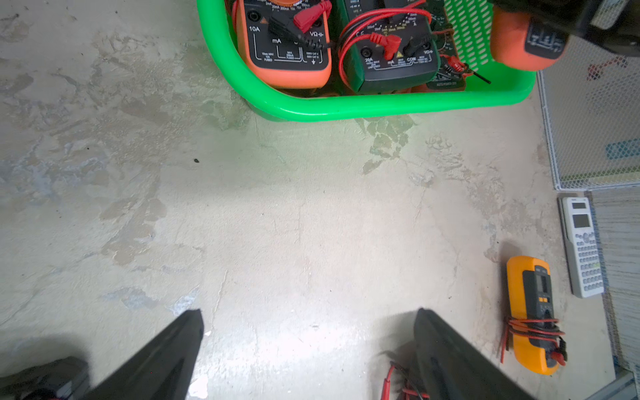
(1) Does the left side of the frame lie nearer to the green basket @ x=470, y=14 than the right side does?
Solution: No
(2) Would a small rightward step of the gripper, as seen by the wrist camera, shrink its side-to-side gap to the orange multimeter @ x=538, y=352?
Solution: Yes
